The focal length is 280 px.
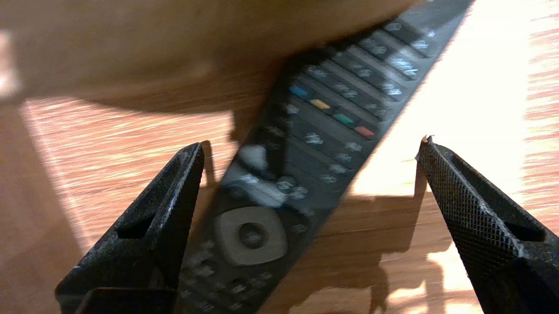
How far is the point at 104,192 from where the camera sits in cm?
14.5

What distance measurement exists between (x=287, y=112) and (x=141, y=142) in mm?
74

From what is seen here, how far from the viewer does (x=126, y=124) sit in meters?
0.13

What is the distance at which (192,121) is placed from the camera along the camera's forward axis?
12.8 cm

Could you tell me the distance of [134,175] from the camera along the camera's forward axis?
14.0cm

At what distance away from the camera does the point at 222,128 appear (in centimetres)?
12.6

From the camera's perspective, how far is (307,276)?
0.14 m

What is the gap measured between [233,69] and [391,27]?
6.4cm

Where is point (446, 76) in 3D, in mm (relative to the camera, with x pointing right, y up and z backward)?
(67, 33, -112)

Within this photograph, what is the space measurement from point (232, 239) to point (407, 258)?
0.269 ft

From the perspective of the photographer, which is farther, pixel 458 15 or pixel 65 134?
pixel 65 134

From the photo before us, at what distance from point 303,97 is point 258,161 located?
31mm

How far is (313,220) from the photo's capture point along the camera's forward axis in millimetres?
118

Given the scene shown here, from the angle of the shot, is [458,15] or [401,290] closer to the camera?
[458,15]

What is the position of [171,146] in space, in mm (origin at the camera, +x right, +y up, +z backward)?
(-51, 6, -132)

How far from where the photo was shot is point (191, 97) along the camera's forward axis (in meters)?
0.12

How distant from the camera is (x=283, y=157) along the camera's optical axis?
114 mm

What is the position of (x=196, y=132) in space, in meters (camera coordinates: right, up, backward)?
(-0.038, 0.012, -0.129)

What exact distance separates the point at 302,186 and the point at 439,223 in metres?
0.07

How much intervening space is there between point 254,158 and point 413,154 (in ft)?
0.22
